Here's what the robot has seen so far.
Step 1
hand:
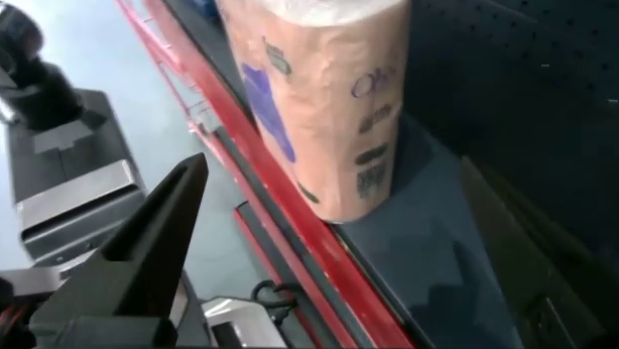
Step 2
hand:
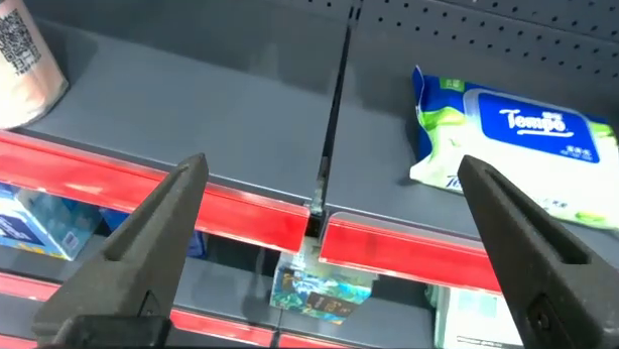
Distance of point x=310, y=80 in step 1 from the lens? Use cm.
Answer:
16.4
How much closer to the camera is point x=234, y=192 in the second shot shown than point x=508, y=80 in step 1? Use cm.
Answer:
10.4
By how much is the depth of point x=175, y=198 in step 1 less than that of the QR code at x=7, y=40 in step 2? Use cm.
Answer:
11.7
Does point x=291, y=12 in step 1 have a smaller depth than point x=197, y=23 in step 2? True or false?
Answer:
true
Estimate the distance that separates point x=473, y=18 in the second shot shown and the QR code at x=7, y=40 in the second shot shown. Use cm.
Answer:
45.9
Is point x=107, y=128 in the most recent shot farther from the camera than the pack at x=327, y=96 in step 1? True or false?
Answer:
true
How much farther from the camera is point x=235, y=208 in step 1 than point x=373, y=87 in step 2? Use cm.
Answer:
91.8
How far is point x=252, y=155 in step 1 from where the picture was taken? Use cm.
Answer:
35.2
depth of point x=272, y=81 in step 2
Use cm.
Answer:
33.5
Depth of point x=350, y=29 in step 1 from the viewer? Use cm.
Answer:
14.0
